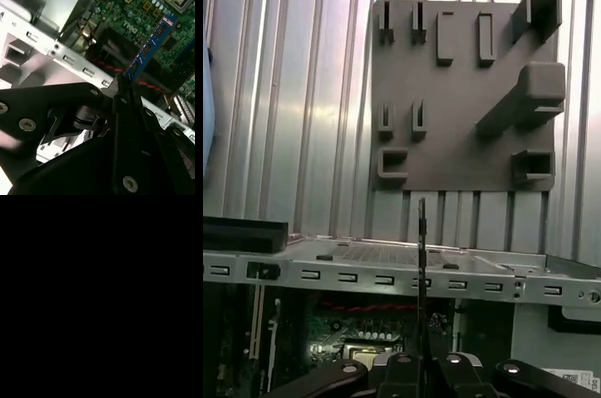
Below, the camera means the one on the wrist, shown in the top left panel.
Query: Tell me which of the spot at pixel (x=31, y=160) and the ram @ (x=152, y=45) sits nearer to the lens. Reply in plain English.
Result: Of the spot at pixel (x=31, y=160) and the ram @ (x=152, y=45), the shallower in depth is the spot at pixel (x=31, y=160).
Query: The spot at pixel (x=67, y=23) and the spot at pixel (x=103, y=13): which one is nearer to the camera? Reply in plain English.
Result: In the depth comparison of the spot at pixel (x=67, y=23) and the spot at pixel (x=103, y=13), the closer one is the spot at pixel (x=67, y=23).
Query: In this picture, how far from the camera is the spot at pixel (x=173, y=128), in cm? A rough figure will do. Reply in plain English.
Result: Along the camera's viewing axis, the spot at pixel (x=173, y=128) is 13 centimeters out.
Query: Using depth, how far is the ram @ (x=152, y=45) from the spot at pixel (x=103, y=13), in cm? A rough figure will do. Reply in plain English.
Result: Going straight from the ram @ (x=152, y=45) to the spot at pixel (x=103, y=13) covers 19 centimeters.
